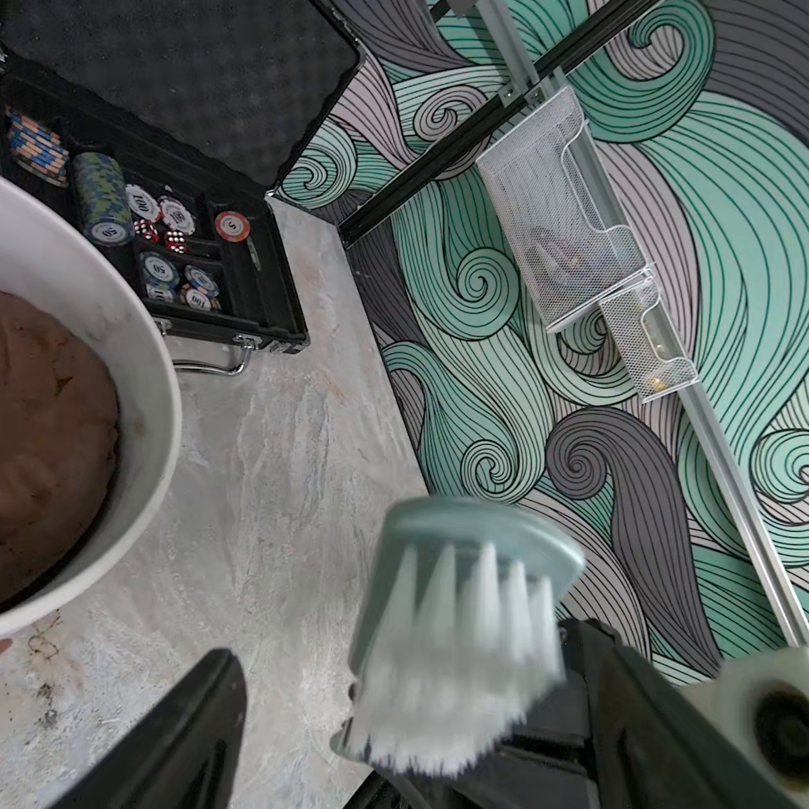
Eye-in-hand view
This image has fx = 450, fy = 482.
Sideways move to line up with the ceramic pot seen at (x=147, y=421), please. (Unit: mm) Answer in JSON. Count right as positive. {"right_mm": -156}
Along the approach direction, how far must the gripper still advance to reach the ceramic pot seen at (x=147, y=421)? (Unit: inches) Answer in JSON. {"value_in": 6.5}
